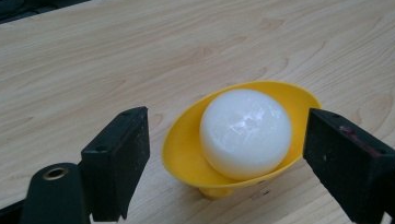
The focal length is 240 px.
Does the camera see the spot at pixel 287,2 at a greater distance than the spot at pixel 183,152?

yes

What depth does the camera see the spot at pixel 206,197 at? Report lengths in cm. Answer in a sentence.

The range from the camera to the spot at pixel 206,197 is 20 cm.

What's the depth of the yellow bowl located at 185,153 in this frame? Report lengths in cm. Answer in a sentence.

The photo places the yellow bowl located at 185,153 at a depth of 18 cm.

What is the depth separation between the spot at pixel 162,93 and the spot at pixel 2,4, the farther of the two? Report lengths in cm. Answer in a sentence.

The spot at pixel 2,4 is farther from the camera than the spot at pixel 162,93 by 117 cm.

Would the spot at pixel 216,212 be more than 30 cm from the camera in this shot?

no

